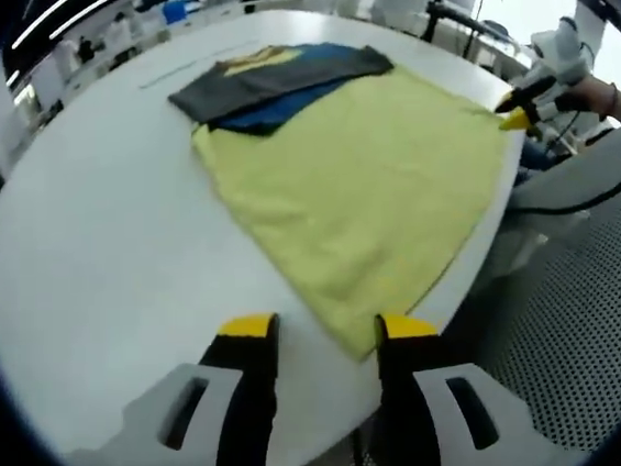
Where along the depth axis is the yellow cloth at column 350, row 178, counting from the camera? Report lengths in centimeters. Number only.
17.6
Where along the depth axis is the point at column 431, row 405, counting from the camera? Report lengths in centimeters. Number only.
4.5
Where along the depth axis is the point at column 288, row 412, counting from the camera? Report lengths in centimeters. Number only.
10.0
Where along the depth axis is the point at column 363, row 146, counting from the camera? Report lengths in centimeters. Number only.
19.4
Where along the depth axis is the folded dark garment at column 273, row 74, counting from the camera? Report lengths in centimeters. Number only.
26.9
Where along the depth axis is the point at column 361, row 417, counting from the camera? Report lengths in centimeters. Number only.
9.7
